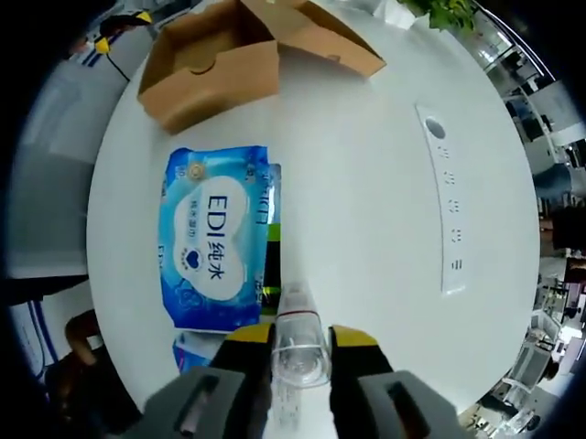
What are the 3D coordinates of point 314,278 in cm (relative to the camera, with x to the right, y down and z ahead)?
(1.3, 4.4, 19.5)

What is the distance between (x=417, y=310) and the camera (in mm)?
203

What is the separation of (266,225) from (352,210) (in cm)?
9.5

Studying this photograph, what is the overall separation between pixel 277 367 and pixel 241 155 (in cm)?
16.0

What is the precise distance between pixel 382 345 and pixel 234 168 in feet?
0.84

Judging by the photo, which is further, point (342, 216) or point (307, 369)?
point (342, 216)

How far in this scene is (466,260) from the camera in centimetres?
21.2

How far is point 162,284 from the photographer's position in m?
0.15

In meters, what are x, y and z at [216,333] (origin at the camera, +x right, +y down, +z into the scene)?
(-0.081, 0.093, 0.154)

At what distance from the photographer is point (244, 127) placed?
19.6cm

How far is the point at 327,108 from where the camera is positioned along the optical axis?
8.02 inches

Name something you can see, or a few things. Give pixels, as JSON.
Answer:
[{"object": "clear plastic tube", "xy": [298, 343]}]

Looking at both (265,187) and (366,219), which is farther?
(366,219)

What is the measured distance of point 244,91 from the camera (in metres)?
0.17

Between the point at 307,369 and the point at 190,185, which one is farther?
the point at 190,185

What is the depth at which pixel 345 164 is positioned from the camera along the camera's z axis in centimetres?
20.2

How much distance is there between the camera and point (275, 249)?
192 mm

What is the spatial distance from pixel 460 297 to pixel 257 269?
29.1 cm
